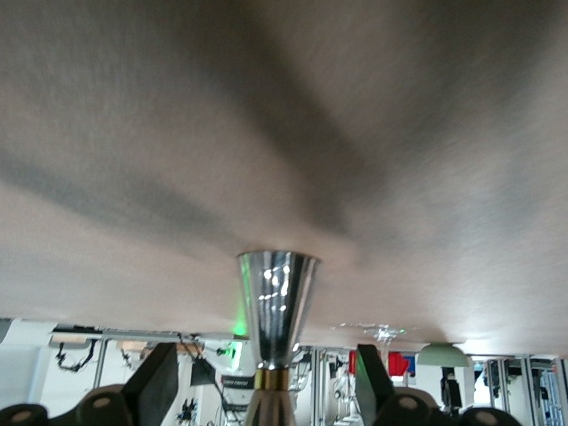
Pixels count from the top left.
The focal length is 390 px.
Q: distance between the steel jigger located at <277, 289> and the point at <380, 156>?
A: 9.8 cm B: 14.9 cm
A
What depth does the camera see the steel jigger located at <277, 289> at?
A: 4.0 cm B: 16.8 cm C: 6.5 cm D: 10.4 cm
B
Estimate the real-world distance between the point at <515, 272> and the point at <82, 424>.
A: 18.6 cm B: 29.8 cm
A
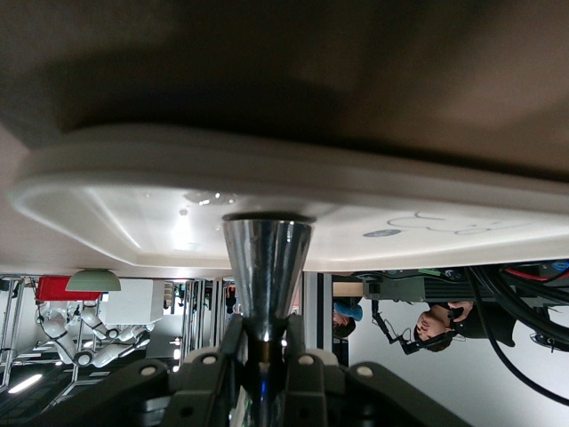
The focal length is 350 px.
Q: distance between the small metal cup located at <267, 258> and the point at <147, 198>?
A: 4.9 cm B: 2.9 cm
A
What depth does the camera see the small metal cup located at <267, 258> at?
A: 13.4 cm B: 6.8 cm
A
Estimate the real-world distance between the point at <388, 138> and the point at <161, 44>.
A: 5.0 cm B: 25.2 cm C: 14.7 cm D: 8.6 cm
A
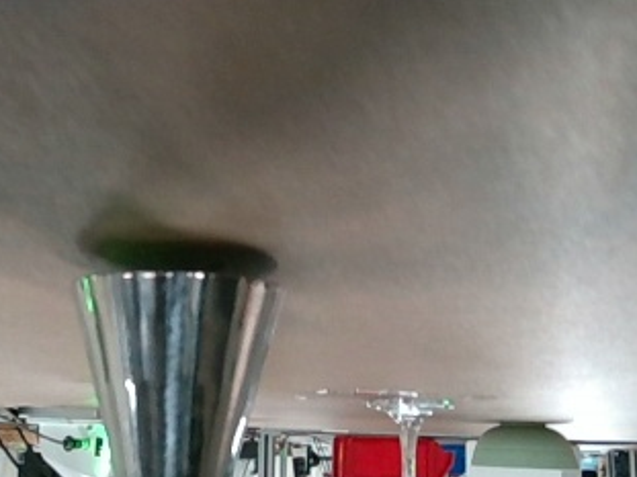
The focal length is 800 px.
Q: distance between the shiny metal cone-shaped cup located at <173, 394> and the point at <115, 211>?
A: 1.8 cm B: 3.4 cm
B
What depth does the camera see the point at <166, 62> at?
A: 4.2 cm B: 7.2 cm
B
Estimate the real-world distance between the point at <531, 48> and the point at <375, 361>.
A: 25.4 cm B: 43.4 cm
A
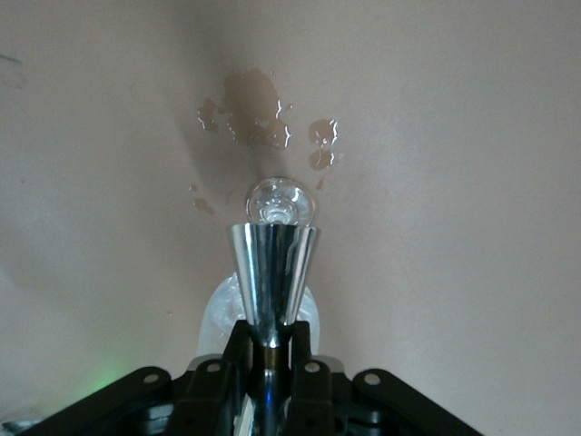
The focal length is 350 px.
Q: distance between the shiny metal cone-shaped measuring cup located at <272, 268> and the point at <11, 320>?
A: 86.8 cm B: 31.5 cm C: 52.3 cm D: 144.1 cm
C
What depth does the camera see the shiny metal cone-shaped measuring cup located at <272, 268> at?
A: 13.9 cm B: 21.2 cm
A
Estimate the real-world distance between the point at <477, 406> and the point at <469, 317>.
A: 21.4 cm B: 40.7 cm
A
